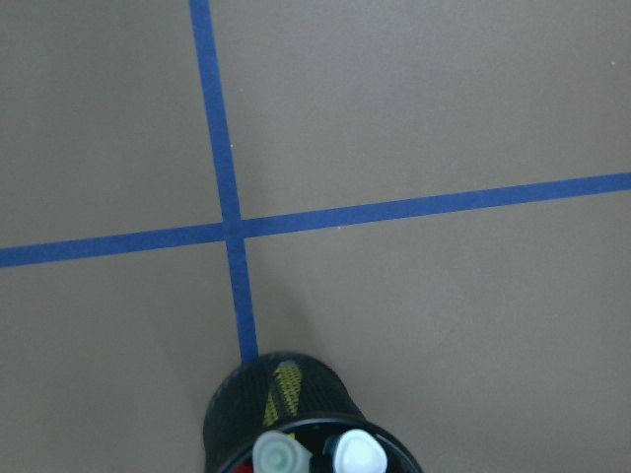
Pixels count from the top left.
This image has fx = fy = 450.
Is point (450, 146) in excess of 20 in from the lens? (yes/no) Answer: No.
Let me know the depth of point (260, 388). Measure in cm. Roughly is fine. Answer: In camera coordinates, point (260, 388) has a depth of 22 cm.
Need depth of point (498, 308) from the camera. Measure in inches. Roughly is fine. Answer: Along the camera's viewing axis, point (498, 308) is 10 in out.
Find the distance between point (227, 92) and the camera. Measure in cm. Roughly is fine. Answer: Point (227, 92) appears at a camera distance of 24 cm.
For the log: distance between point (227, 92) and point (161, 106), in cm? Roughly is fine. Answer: The actual distance between point (227, 92) and point (161, 106) is close to 3 cm.
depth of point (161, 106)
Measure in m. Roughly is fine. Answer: Along the camera's viewing axis, point (161, 106) is 0.24 m out.
